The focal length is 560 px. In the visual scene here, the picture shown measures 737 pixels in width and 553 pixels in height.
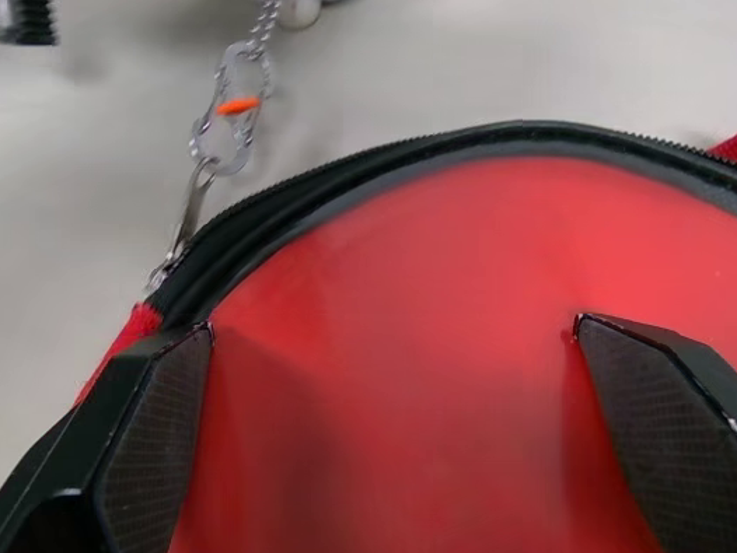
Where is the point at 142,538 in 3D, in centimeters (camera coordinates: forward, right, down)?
(6.6, -2.8, 3.2)

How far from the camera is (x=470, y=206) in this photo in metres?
0.114

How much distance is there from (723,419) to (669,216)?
0.059m

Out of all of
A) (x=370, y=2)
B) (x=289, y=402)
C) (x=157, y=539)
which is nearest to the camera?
(x=157, y=539)

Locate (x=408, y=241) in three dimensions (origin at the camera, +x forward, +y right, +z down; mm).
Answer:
(111, 8, -7)

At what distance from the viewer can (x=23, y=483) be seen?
0.056 meters

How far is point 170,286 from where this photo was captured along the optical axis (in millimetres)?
101

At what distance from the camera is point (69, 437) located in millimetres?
62

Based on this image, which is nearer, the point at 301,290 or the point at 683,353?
the point at 683,353

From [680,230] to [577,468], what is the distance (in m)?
0.054

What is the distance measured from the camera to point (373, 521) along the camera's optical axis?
0.290 ft

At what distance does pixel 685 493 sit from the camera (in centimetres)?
7.2

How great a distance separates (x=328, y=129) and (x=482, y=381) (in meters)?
0.080

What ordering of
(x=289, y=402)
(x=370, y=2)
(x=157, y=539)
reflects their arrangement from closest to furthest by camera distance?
(x=157, y=539) < (x=289, y=402) < (x=370, y=2)

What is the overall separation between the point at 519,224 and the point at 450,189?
0.015m

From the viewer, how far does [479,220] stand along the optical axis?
4.43 inches

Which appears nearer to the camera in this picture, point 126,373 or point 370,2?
point 126,373

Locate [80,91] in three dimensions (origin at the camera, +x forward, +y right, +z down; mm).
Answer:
(154, -83, -53)

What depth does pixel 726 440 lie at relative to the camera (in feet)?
0.214

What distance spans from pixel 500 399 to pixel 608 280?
1.31 inches

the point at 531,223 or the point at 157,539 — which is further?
the point at 531,223

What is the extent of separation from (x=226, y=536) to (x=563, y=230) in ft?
0.274

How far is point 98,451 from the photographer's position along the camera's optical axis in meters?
0.059
